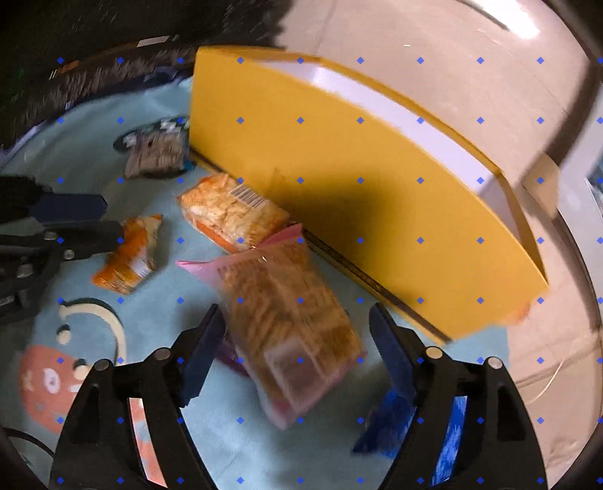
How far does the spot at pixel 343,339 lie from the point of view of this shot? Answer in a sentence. The distance from the camera to the spot at pixel 343,339 is 11.4 centimetres.
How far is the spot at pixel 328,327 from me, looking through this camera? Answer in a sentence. The z-distance from the camera to the spot at pixel 328,327 is 11.2 centimetres.
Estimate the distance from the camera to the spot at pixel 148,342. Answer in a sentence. Relative to the camera, the spot at pixel 148,342 sits at a depth of 11.5 centimetres.
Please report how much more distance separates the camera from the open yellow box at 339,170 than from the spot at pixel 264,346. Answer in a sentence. In this image, the open yellow box at 339,170 is behind the spot at pixel 264,346 by roughly 3.6 centimetres.
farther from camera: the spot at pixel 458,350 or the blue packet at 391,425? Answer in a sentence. Between the spot at pixel 458,350 and the blue packet at 391,425, the one lying at greater depth is the spot at pixel 458,350.
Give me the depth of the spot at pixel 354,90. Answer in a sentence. From where the picture was taken, the spot at pixel 354,90 is about 27.5 centimetres away.
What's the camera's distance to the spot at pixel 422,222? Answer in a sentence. The spot at pixel 422,222 lies at roughly 12.0 centimetres from the camera.
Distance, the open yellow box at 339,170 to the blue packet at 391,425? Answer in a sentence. From the open yellow box at 339,170 to the blue packet at 391,425 it is 15.1 centimetres.
